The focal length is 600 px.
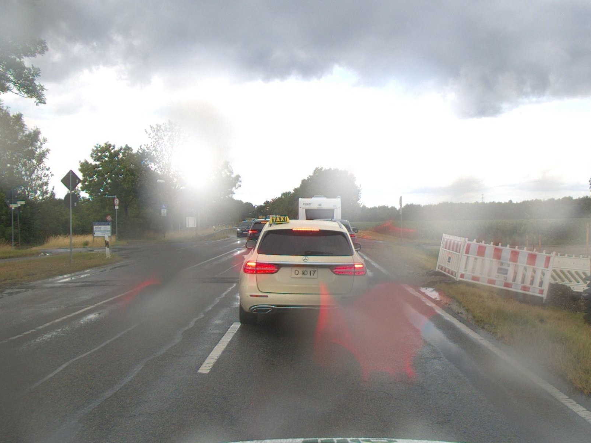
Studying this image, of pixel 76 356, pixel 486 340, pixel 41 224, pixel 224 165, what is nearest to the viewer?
pixel 76 356

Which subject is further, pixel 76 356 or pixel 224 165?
pixel 224 165

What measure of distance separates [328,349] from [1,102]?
24977 mm

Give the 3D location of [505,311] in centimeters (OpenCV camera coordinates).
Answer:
(327, 134, 918)

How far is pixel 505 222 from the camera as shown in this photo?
46791 millimetres

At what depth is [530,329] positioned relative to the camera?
786 centimetres

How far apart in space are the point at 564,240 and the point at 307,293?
4335 cm

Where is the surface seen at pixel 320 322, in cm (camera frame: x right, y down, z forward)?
(31, 122, 753)

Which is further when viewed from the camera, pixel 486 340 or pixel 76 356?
pixel 486 340

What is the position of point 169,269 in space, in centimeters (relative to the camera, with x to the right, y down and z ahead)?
(-391, 142, 1870)

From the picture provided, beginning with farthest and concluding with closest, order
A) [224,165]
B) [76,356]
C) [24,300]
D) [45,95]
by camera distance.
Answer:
[224,165] → [45,95] → [24,300] → [76,356]

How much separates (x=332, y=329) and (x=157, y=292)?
6103 mm

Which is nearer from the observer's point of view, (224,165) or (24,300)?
(24,300)

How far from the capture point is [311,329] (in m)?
7.54

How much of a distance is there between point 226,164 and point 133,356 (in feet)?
241

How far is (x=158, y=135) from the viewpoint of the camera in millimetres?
63757

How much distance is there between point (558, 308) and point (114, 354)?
9.20 m

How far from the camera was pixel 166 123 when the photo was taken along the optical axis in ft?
211

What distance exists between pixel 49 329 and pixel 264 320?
10.6 feet

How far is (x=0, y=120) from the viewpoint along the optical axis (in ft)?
90.3

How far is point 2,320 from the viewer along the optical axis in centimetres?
957

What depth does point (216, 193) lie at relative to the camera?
80.3 metres

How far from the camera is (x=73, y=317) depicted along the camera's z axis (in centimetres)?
977
